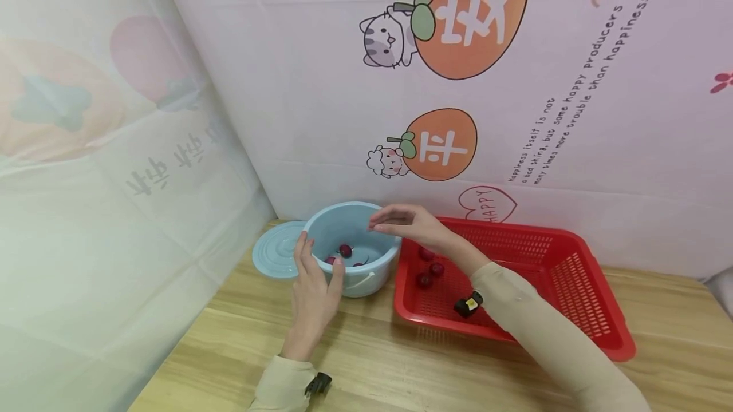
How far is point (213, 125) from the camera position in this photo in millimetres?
541

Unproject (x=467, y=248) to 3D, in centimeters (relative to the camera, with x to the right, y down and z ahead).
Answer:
(16.9, 7.5, 42.5)

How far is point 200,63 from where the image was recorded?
1.583 ft

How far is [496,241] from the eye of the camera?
622 millimetres

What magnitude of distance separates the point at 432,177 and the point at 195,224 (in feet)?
1.58

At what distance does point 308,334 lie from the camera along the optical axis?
0.41 m

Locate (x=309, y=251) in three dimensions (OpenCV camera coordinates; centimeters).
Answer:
(-8.9, 9.1, 48.4)

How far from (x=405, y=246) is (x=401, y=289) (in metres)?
0.11

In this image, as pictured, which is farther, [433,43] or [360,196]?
[360,196]

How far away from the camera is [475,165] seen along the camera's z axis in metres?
0.49

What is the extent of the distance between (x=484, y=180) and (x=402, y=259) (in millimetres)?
228

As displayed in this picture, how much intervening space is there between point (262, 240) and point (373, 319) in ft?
1.17

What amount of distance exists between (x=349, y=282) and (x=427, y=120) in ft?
1.13

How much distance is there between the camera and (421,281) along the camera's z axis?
0.58m

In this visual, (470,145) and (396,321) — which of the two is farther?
(396,321)

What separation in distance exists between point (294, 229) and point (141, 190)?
1.135 ft

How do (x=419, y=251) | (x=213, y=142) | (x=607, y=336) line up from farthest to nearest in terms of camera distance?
(x=419, y=251), (x=213, y=142), (x=607, y=336)

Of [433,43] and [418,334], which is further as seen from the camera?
[418,334]

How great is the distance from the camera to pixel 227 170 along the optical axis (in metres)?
0.60

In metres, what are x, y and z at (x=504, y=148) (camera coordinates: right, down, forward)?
(0.243, -0.106, 0.454)

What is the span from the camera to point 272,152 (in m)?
0.61

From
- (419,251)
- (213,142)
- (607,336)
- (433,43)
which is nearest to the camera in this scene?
(433,43)

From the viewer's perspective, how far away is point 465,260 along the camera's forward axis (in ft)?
1.40
